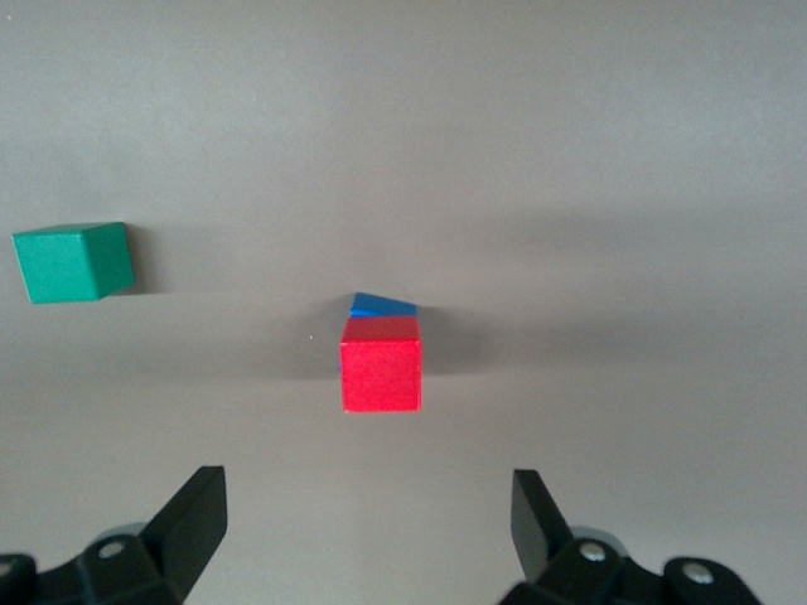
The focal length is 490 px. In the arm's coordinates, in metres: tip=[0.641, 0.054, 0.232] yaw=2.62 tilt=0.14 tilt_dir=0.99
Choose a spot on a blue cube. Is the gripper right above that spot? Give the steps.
Blue cube: pixel (380, 303)
Going straight down, the gripper lands at: (388, 345)
Offset right in the picture ≈ -0.009 m
Offset up in the picture ≈ 0.008 m
Picture right, in the arm's axes = (cos(yaw), sin(yaw)) = (cos(2.62), sin(2.62)) = (-0.867, 0.498)
Picture up, in the arm's axes = (-sin(yaw), cos(yaw)) = (-0.498, -0.867)
Move = offset right · picture right + offset up · picture up = -0.009 · (-0.867, 0.498) + 0.008 · (-0.498, -0.867) = (0.004, -0.011) m
New position = tip + move = (0.641, 0.054) + (0.004, -0.011) = (0.645, 0.043) m
Distance to move = √(0.004² + (-0.011)²) = 0.012 m
Lined up (within 0.02 m)? 0.012 < 0.02, so yes
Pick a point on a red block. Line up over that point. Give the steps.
Red block: pixel (380, 363)
Going straight down, the gripper lands at: (388, 345)
Offset right in the picture ≈ -0.005 m
Offset up in the picture ≈ -0.011 m
Picture right, in the arm's axes = (cos(yaw), sin(yaw)) = (cos(2.62), sin(2.62)) = (-0.867, 0.498)
Picture up, in the arm's axes = (-sin(yaw), cos(yaw)) = (-0.498, -0.867)
Move = offset right · picture right + offset up · picture up = -0.005 · (-0.867, 0.498) + (-0.011) · (-0.498, -0.867) = (0.010, 0.007) m
New position = tip + move = (0.641, 0.054) + (0.010, 0.007) = (0.651, 0.061) m
Distance to move = √(0.010² + 0.007²) = 0.012 m
Already lined up (within 0.02 m)? 0.012 < 0.02, so yes
